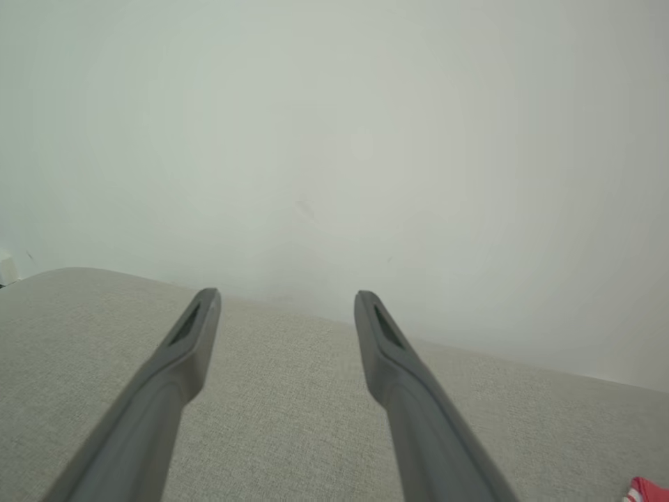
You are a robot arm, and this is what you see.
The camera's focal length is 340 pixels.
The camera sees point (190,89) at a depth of 61.2 centimetres.
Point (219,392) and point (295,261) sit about 41.5 centimetres from each other.
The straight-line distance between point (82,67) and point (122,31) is 13.5 centimetres.
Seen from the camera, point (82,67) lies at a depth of 64.2 centimetres.
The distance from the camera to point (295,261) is 70.2 centimetres.
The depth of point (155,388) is 6.8 centimetres.
